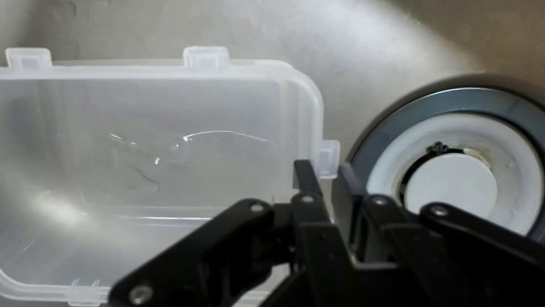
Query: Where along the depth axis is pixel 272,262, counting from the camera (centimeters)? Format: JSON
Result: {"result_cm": 12.4}
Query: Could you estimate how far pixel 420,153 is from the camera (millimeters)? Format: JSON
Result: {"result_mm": 303}
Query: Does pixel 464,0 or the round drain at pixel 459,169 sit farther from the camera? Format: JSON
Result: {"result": "round drain at pixel 459,169"}
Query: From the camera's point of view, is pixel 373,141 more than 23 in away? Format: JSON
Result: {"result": false}
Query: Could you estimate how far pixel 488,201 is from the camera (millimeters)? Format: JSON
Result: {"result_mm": 307}
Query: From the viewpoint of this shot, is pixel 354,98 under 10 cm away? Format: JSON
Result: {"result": false}
